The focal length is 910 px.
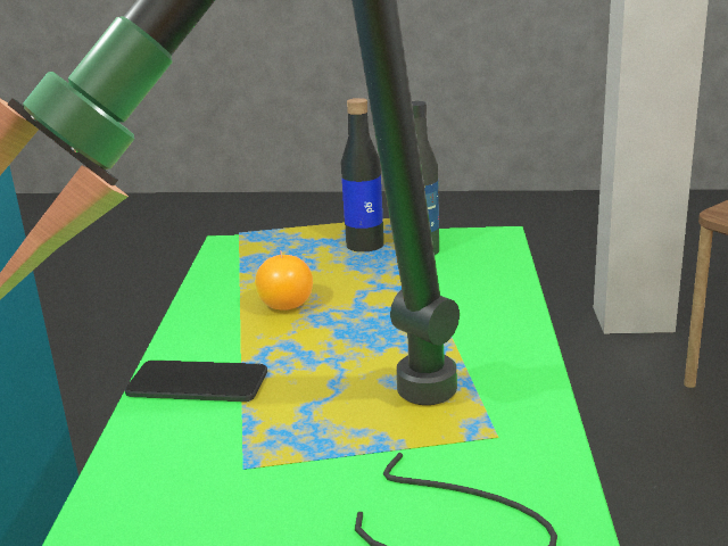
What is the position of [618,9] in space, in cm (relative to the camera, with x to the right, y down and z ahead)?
(63.1, -65.4, 226.0)

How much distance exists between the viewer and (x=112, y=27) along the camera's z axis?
615 mm

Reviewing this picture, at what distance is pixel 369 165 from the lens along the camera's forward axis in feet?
4.479

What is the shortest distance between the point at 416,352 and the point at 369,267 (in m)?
0.377

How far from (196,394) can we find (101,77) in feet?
1.693

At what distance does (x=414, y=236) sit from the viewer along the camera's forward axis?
0.929 metres

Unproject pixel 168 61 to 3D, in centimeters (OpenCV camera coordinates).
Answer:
(-13.4, -14.5, 62.9)

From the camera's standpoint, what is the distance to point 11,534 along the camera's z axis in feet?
4.810

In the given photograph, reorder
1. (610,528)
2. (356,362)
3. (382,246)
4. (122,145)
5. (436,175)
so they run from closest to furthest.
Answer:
1. (122,145)
2. (610,528)
3. (356,362)
4. (436,175)
5. (382,246)

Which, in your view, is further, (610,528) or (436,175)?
(436,175)

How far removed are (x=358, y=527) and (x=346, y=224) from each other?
26.21 inches

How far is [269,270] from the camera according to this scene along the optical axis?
1.216m

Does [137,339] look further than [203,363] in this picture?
Yes

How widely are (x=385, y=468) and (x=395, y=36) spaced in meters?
0.419

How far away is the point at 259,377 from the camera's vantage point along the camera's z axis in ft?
3.525

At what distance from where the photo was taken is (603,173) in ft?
8.205

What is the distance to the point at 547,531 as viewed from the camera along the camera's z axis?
0.815 m
